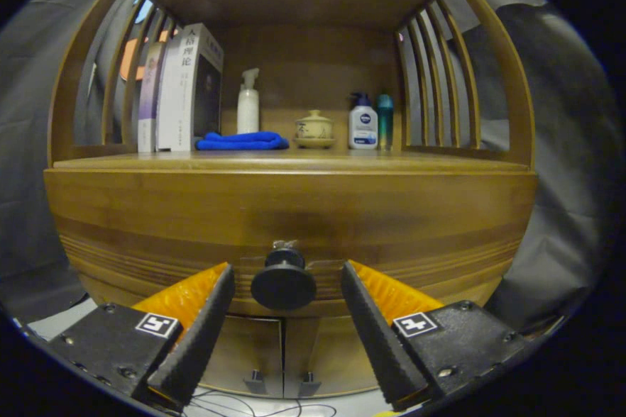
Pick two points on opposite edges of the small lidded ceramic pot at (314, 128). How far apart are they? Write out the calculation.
Physical size: about 6.7 cm
Edge pixels: (296, 129), (332, 129)
Size in pixels = 332 - 296 = 36 px
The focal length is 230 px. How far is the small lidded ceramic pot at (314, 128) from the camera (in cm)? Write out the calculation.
Distance = focal length * physical size / size in pixels = 230 * 6.7 / 36 = 42.8 cm
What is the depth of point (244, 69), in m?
0.457
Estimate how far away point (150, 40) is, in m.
0.291
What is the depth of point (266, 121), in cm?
48.2
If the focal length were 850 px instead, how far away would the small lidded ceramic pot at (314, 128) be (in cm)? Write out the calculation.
Distance = focal length * physical size / size in pixels = 850 * 6.7 / 36 = 158.2 cm
